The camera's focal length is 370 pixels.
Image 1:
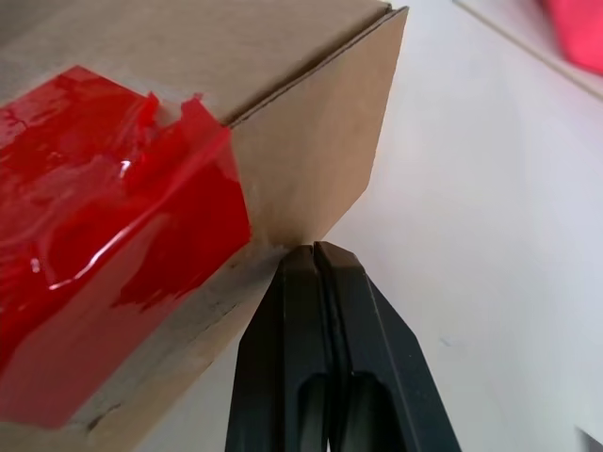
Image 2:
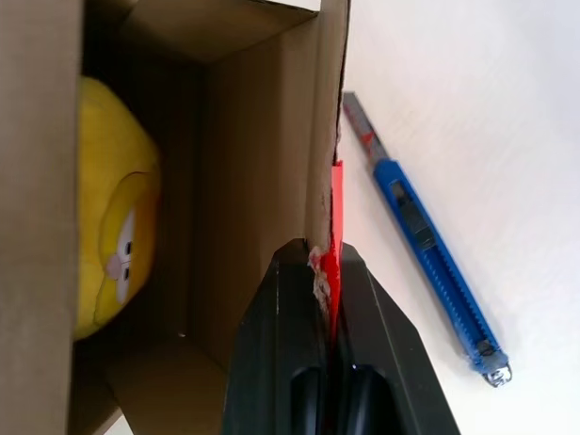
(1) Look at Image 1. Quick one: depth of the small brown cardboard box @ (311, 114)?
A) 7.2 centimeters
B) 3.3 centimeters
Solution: A) 7.2 centimeters
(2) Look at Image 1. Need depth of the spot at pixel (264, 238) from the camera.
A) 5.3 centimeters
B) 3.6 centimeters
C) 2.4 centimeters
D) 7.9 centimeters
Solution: D) 7.9 centimeters
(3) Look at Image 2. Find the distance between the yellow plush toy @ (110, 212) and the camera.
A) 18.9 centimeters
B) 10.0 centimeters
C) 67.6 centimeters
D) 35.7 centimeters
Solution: B) 10.0 centimeters
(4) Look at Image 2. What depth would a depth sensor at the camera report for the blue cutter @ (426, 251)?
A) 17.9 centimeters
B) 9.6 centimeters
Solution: A) 17.9 centimeters
